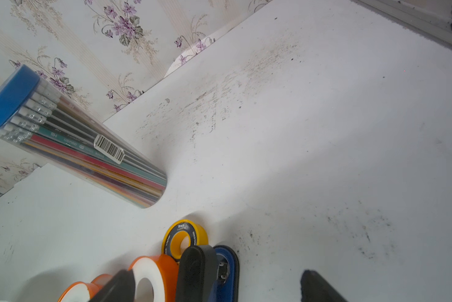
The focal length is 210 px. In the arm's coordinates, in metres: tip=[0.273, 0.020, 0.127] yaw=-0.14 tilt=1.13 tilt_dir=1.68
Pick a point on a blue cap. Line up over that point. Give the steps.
Blue cap: pixel (5, 102)
Spot straight below the gripper: (278, 299)
Offset right in the image ≈ -0.161 m
Offset up in the image ≈ 0.126 m
Image right, in the arm's axes = (cos(yaw), sin(yaw)) = (cos(-0.14), sin(-0.14)) = (0.990, -0.140)
Image up, in the arm's axes = (-sin(yaw), cos(yaw)) = (0.140, 0.990)
Move = offset right × image right + offset up × image up = -0.161 × (0.990, -0.140) + 0.126 × (0.140, 0.990) = (-0.142, 0.147) m
New position = tip + move = (0.273, 0.020) + (-0.142, 0.147) = (0.131, 0.167) m
Length of the move = √((-0.142)² + 0.147²) = 0.204 m
Lined up before moving (within 0.02 m)? 0.204 ≥ 0.02, so no
